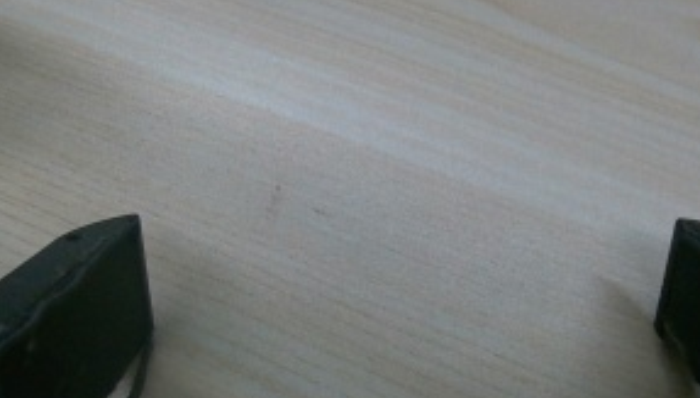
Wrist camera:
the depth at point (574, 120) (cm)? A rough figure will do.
12 centimeters
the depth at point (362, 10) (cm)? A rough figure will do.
13 centimeters
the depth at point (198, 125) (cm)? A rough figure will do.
12 centimeters
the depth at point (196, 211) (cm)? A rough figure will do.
11 centimeters
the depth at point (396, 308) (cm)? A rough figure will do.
10 centimeters
